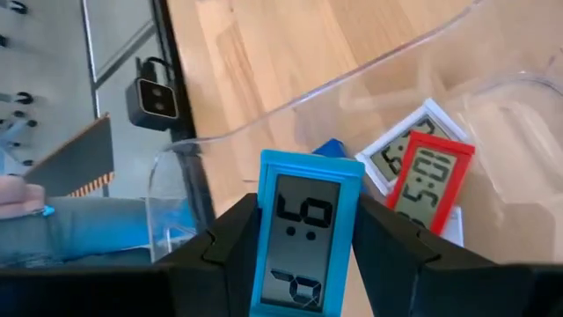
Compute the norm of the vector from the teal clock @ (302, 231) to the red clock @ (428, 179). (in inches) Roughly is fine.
4
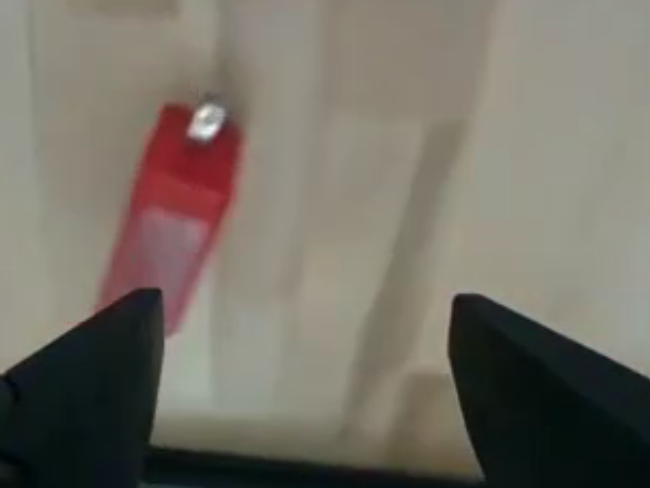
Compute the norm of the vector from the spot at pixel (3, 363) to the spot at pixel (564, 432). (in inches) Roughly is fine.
10
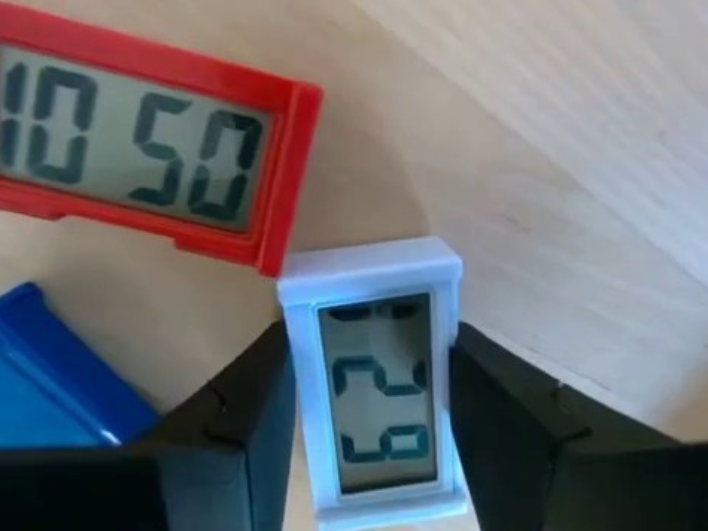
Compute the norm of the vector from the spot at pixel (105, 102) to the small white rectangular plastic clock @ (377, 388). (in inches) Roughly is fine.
3
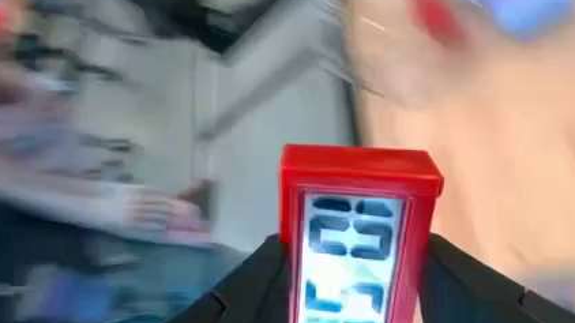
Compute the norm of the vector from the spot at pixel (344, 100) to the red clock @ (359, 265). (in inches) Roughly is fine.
19
